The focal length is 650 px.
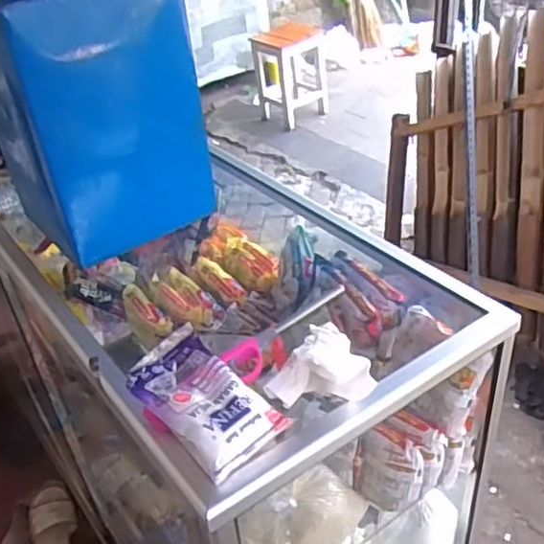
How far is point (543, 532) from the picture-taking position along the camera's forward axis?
1.54 meters

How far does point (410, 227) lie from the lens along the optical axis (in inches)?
88.99

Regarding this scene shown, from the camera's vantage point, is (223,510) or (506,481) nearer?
(223,510)

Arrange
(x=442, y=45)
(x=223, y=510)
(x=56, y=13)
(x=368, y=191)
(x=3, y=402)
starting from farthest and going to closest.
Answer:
(x=368, y=191), (x=442, y=45), (x=3, y=402), (x=56, y=13), (x=223, y=510)

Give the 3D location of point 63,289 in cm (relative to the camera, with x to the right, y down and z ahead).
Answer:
(-32.2, 2.9, 101.1)

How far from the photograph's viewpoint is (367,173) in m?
2.77

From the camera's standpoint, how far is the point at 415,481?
0.70 metres

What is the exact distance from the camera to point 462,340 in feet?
2.09

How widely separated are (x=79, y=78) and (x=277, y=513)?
507 millimetres

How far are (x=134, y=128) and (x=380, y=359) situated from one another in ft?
1.34

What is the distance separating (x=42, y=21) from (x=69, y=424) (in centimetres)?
91.7

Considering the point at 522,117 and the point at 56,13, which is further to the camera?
the point at 522,117

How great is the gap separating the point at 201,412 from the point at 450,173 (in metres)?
1.76

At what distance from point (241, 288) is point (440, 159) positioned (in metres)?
1.39

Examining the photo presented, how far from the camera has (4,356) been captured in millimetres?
1773

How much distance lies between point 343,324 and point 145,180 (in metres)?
0.30

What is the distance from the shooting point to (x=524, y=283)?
1.94 m

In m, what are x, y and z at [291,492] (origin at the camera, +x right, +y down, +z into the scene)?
(0.020, 0.222, 0.643)

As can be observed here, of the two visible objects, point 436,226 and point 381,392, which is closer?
point 381,392

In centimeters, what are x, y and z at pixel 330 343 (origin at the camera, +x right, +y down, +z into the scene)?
(5.7, 6.9, 62.7)

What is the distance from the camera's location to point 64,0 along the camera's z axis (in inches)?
26.06

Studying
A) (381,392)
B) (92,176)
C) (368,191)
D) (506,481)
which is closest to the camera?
(381,392)

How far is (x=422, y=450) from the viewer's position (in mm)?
702
